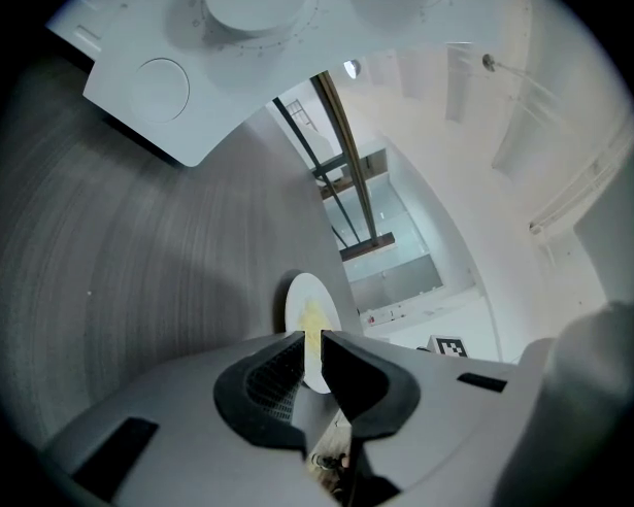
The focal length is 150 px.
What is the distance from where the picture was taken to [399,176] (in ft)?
12.35

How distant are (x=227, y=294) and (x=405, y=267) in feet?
14.38

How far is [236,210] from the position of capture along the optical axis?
5.85 inches

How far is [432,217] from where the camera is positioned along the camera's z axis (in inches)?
119.82

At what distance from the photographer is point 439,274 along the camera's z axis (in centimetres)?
335.9

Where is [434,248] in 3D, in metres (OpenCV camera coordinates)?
(2.916, -0.119, 3.352)

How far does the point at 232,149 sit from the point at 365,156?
4.30 meters

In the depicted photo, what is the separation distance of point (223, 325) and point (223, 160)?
0.569 feet

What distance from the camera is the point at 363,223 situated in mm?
4377

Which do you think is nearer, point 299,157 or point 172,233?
point 172,233

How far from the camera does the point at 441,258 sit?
3.14 metres

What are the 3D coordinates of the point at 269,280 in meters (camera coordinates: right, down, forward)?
(-0.051, 0.029, 0.161)

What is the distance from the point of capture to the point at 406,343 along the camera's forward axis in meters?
1.73

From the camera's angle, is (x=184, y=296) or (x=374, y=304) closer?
(x=184, y=296)

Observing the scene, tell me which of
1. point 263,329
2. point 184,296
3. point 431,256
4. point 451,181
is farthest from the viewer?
point 431,256

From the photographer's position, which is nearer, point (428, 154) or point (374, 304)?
point (428, 154)

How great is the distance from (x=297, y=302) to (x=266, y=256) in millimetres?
66

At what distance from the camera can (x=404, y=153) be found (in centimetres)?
247.2

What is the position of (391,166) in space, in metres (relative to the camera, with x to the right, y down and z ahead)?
(2.133, -2.510, 3.914)

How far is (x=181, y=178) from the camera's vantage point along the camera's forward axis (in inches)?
3.68

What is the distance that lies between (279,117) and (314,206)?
22.44 inches

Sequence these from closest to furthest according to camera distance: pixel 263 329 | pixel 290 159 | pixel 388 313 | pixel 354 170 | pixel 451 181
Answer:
1. pixel 263 329
2. pixel 290 159
3. pixel 354 170
4. pixel 451 181
5. pixel 388 313

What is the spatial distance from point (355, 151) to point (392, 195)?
4366 mm
